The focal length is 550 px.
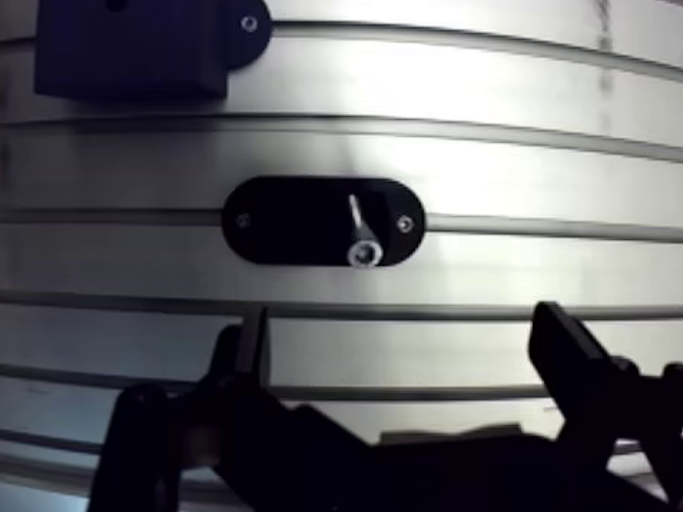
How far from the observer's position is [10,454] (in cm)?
30.9

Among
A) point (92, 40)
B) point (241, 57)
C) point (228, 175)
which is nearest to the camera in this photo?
point (92, 40)

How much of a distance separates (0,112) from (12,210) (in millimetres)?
59

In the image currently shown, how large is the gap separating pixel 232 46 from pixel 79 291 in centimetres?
16.0

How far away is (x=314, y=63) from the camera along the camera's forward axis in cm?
27.0

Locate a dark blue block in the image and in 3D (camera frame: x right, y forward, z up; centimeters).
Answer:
[132, 43], at (-8.3, 19.7, 8.6)

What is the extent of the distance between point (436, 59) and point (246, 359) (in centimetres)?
20.2

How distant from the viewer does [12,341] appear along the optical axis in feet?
0.959

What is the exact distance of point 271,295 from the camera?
294 mm

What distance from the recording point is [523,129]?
28.7 centimetres

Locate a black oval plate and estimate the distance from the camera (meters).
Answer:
[288, 220], 0.272 meters

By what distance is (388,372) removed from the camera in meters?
0.306

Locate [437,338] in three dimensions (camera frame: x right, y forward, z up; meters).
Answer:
(0.054, 0.304, -0.046)

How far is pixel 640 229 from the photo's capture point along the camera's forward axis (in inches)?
11.87

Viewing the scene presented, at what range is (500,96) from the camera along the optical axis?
278 millimetres

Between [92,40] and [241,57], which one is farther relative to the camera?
[241,57]

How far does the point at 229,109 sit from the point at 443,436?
0.225m

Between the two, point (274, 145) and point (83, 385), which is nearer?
point (274, 145)

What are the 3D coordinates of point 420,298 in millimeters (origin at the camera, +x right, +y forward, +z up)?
(43, 298, -23)
